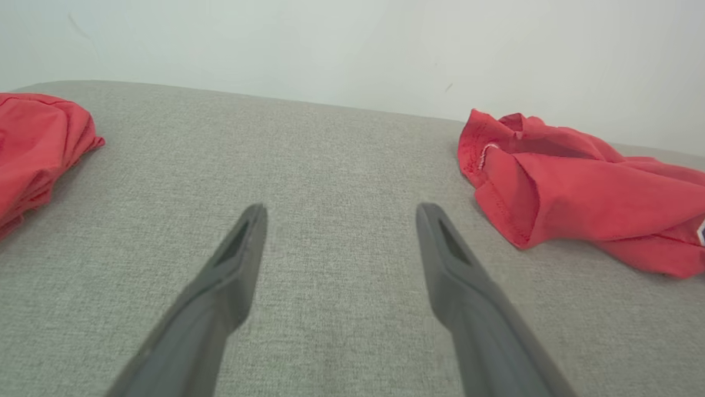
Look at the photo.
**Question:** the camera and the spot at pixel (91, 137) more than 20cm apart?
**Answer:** Yes

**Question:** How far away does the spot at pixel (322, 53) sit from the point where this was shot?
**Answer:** Roughly 58.4cm

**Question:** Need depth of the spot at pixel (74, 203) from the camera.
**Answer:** Roughly 23.2cm

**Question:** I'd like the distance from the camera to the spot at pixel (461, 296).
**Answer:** Roughly 7.8cm

